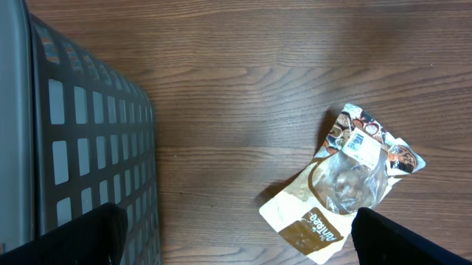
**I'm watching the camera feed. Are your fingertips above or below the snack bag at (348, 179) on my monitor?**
In the frame, the fingertips are below the snack bag at (348, 179).

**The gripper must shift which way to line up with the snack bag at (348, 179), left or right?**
The snack bag at (348, 179)? right.

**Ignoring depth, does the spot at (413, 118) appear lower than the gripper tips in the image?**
No.

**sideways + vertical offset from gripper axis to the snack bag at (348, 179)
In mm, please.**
Move the gripper 160 millimeters to the right and 138 millimeters down.

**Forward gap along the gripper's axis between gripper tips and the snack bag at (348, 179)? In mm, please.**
Roughly 208 millimeters ahead of the tips.

